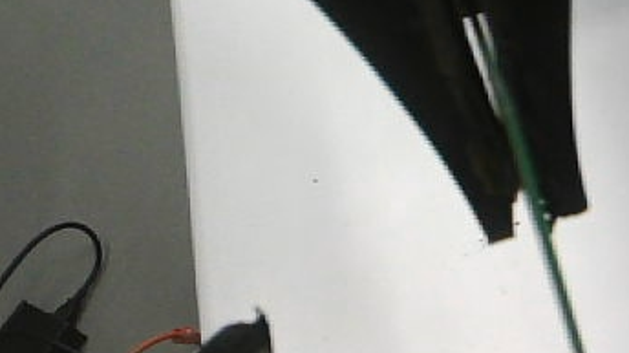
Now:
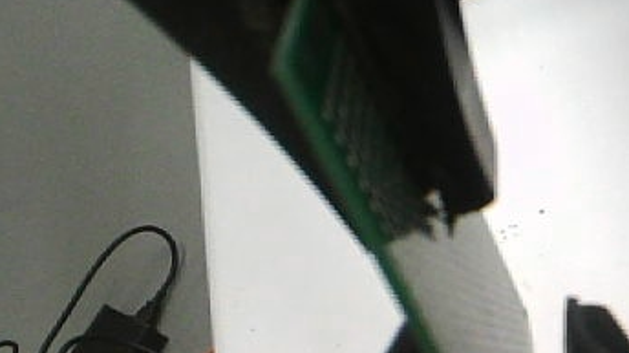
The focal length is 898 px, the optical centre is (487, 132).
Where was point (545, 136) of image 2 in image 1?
hidden
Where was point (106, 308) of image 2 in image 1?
[25, 304]
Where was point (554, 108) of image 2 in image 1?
hidden
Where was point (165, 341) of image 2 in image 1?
[84, 339]
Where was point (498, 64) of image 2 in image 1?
hidden
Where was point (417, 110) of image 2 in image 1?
[545, 139]
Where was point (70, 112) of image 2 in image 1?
out of view
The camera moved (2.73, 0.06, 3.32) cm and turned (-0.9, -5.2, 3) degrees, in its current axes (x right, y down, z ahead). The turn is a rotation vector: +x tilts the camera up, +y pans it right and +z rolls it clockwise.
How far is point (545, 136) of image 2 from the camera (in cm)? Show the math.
In image 1: hidden, so can't triangulate
Estimated depth ~ 35.4 cm
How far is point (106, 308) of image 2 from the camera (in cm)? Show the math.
In image 1: (25, 304)
Lens distortion: small
Without the rotation = (25, 304) rotated by (0.9, 5.2, -3) degrees = (134, 304)
Disparity in x = 134 - 106 = 28 px
Pixels from centre = 134 - 487 = -353 px
Depth = (focal length * move right - pixels from centre * move ahead) / disparity = (898 * 2.73 - (-353) * 3.32) / 28 = (2451.54 - (-1171.96)) / 28 = 3623.5 / 28 = 129.4 cm
